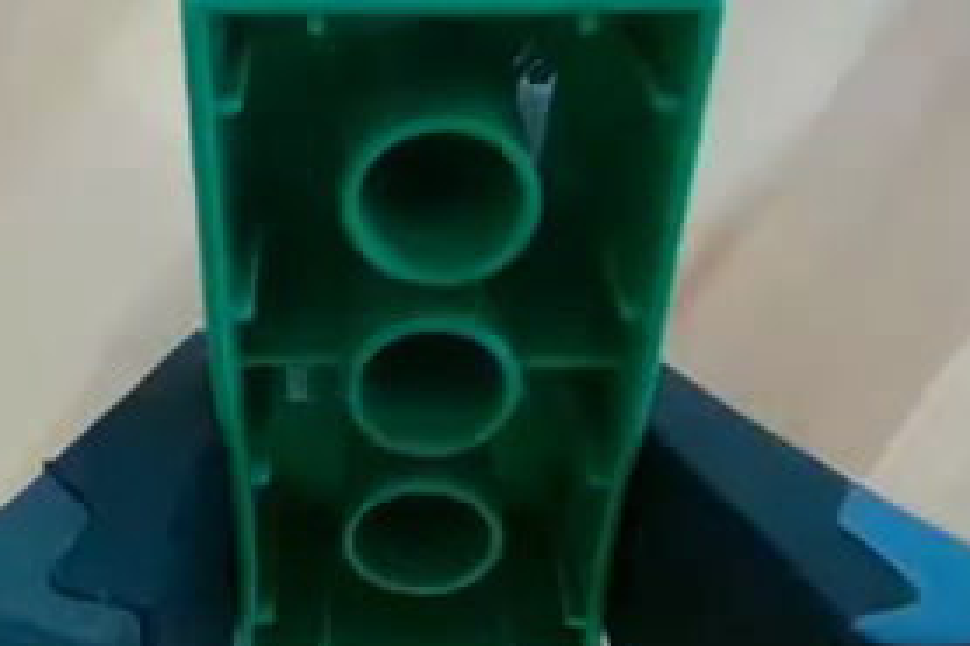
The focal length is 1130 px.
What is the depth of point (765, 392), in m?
0.247
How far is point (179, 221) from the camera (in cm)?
26.9
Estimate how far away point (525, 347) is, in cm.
7.8
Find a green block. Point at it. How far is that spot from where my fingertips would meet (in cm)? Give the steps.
Where the fingertips would meet: at (422, 388), depth: about 11.0 cm
Green block: at (451, 47), depth: about 7.6 cm
Ahead = object depth - fingertip depth = 7.6 - 11.0 = -3.4 cm
Right of the fingertips: about -0.1 cm
Down from the fingertips: about -2.9 cm
Distance = sqrt(ahead^2 + right^2 + down^2) = sqrt((-3.4)^2 + (-0.1)^2 + (-2.9)^2) = 4.5 cm
